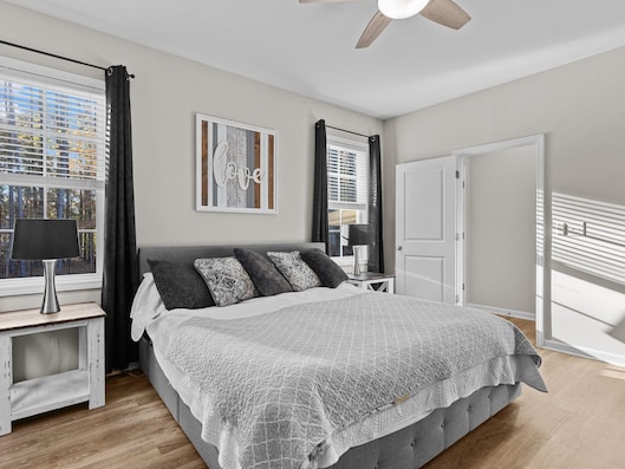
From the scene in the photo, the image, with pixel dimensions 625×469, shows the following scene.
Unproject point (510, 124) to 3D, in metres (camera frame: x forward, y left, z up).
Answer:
(4.03, -2.21, 1.23)

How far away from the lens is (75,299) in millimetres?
2747

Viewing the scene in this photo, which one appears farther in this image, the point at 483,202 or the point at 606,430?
the point at 483,202

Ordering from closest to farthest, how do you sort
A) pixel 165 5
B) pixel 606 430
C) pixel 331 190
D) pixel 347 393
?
1. pixel 347 393
2. pixel 606 430
3. pixel 165 5
4. pixel 331 190

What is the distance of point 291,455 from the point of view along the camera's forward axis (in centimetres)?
120

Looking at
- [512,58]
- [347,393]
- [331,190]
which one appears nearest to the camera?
[347,393]

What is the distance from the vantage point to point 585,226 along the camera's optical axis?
347cm

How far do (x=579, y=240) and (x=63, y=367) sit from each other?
15.2ft

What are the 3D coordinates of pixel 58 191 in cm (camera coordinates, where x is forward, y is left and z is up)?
(272, 198, 33)

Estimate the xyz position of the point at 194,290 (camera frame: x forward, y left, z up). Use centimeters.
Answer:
(262, 88, -41)

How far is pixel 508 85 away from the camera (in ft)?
13.3

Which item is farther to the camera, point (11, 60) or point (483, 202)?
point (483, 202)

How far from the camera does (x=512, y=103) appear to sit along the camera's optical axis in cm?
401

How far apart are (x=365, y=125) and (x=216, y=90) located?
7.67 feet

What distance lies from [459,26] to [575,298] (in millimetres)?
2803

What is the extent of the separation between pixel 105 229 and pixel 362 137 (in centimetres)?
351

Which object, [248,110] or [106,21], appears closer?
[106,21]

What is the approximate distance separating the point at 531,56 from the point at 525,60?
0.10m

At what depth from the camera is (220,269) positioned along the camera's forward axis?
2.81 metres

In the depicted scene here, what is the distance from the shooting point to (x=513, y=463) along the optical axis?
1.87 metres

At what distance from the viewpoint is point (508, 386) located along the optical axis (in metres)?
2.40

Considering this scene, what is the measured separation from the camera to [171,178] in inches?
128

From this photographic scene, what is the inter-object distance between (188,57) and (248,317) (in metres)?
2.54
